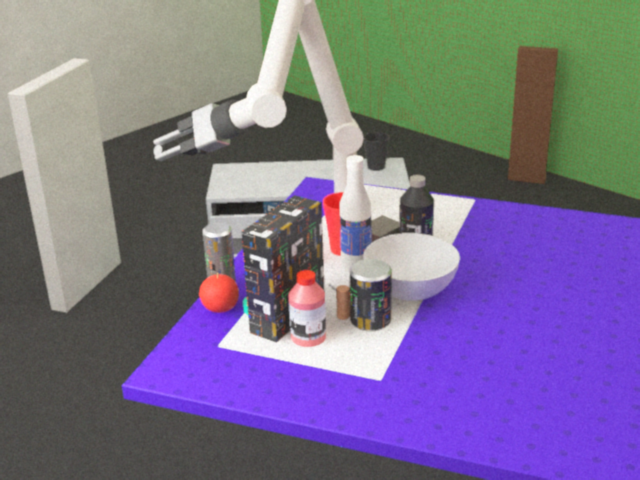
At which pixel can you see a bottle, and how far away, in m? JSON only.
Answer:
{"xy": [416, 208], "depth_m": 1.784}

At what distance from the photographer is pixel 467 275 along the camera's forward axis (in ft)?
5.766

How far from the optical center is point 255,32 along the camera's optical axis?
5259 millimetres

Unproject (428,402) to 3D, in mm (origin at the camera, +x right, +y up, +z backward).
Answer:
(170, -255, -1424)

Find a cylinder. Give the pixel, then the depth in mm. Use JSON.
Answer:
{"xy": [343, 302], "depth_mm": 1616}

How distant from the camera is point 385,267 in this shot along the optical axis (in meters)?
1.576

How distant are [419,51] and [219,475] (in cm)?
266.0

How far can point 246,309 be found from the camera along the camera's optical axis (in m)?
1.650

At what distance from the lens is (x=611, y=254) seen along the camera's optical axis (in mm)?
1812

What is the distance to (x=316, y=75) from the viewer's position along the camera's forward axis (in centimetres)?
182.3

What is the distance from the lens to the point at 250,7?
5.171m

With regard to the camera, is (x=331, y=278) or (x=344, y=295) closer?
(x=344, y=295)

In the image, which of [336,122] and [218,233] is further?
[336,122]

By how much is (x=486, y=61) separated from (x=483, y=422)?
313.5 centimetres

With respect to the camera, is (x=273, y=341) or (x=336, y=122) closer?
(x=273, y=341)

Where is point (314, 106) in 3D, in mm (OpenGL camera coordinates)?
(-31, 749, -5095)

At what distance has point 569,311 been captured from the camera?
163.8 cm

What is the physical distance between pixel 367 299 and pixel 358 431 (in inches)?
10.63

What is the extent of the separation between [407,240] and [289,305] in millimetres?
327
